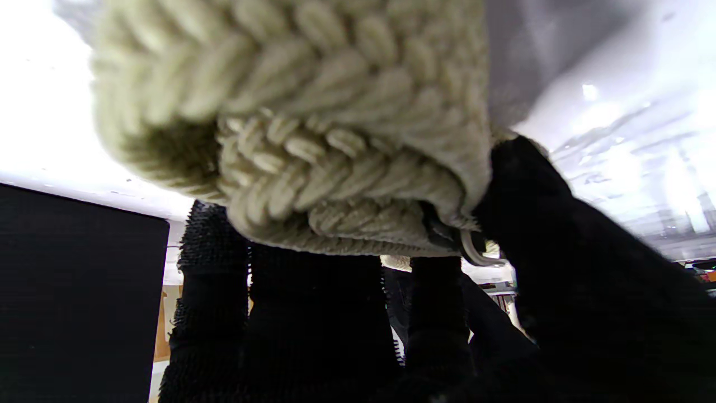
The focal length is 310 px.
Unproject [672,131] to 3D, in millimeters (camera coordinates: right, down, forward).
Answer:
(119, -27, 111)

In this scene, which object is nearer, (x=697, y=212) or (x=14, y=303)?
(x=14, y=303)

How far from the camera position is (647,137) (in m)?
0.11

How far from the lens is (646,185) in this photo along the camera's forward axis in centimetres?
16.5

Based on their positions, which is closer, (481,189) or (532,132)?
(481,189)

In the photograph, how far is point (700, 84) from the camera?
0.281ft

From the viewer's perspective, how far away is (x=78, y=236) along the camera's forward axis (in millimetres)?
133

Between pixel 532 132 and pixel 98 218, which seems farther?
pixel 98 218

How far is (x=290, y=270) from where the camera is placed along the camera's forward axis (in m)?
0.09

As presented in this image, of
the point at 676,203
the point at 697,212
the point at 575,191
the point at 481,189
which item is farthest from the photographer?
the point at 697,212

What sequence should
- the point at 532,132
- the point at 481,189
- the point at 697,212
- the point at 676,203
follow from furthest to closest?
the point at 697,212 → the point at 676,203 → the point at 532,132 → the point at 481,189

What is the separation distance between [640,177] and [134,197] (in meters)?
0.24

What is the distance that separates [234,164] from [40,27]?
0.144 ft

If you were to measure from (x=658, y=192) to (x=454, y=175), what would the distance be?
19.5cm

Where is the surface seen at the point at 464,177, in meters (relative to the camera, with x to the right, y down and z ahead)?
(0.024, -0.006, 0.066)

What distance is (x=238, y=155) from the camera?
63 mm

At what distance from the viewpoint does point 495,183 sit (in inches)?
2.64

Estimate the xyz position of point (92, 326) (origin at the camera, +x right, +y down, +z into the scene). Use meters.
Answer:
(-0.112, 0.053, 0.131)

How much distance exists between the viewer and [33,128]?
0.09 meters

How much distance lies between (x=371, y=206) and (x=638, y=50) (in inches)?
2.94

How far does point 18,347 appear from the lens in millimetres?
110

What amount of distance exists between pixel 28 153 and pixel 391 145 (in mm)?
119
